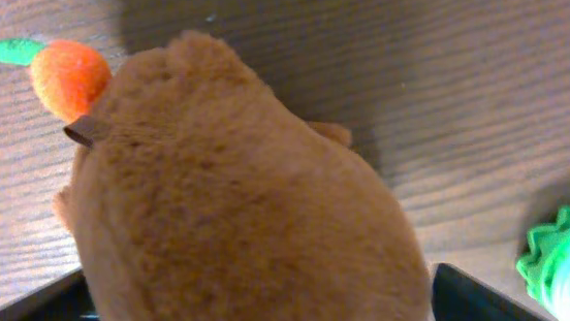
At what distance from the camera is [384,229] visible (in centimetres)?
8.2

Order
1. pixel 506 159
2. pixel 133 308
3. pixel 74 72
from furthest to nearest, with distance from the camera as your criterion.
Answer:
pixel 506 159, pixel 74 72, pixel 133 308

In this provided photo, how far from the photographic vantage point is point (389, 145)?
14.0cm

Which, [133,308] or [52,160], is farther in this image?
[52,160]

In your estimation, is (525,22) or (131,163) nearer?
(131,163)

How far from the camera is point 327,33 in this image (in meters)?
0.128

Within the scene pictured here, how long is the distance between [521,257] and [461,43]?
0.101 metres

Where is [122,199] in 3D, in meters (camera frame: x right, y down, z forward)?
(-0.036, 0.009, 0.072)

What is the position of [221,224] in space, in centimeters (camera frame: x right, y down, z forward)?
(-1.4, 1.4, 7.3)

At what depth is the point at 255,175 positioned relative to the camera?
0.256ft

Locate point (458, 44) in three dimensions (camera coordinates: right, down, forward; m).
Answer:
(0.067, -0.045, 0.131)

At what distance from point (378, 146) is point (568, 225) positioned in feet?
0.291

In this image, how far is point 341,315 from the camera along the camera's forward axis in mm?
73

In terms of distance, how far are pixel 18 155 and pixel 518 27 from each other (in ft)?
0.671

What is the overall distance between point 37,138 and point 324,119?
0.116 m

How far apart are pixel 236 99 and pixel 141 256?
4.4 cm

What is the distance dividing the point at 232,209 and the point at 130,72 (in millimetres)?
47

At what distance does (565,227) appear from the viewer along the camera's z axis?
0.145 m

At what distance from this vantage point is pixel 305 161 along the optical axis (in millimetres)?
83

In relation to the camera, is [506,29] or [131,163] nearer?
[131,163]

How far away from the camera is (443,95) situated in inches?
5.34

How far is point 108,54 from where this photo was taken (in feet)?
0.410

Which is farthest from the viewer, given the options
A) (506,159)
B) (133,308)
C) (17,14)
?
(506,159)
